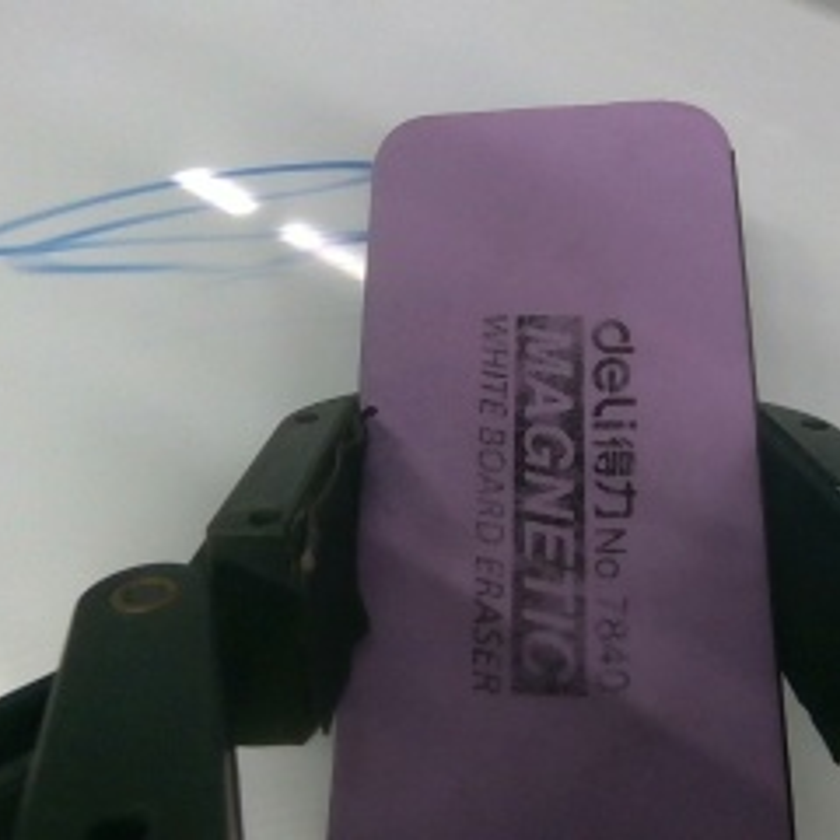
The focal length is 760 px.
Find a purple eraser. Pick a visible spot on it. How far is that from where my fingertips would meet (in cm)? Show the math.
Where the fingertips would meet: at (534, 478), depth ≈ 11.2 cm
Purple eraser: at (561, 708), depth ≈ 7.9 cm
Forward = object depth − fingertip depth = 7.9 − 11.2 = -3.3 cm
Right of the fingertips ≈ 0.0 cm
Down from the fingertips ≈ 2.2 cm
Straight-line distance = √(forward² + right² + down²) = √((-3.3)² + 0.0² + 2.2²) = 4.0 cm
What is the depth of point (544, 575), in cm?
8.2
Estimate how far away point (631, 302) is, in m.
0.088
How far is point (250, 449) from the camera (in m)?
0.123
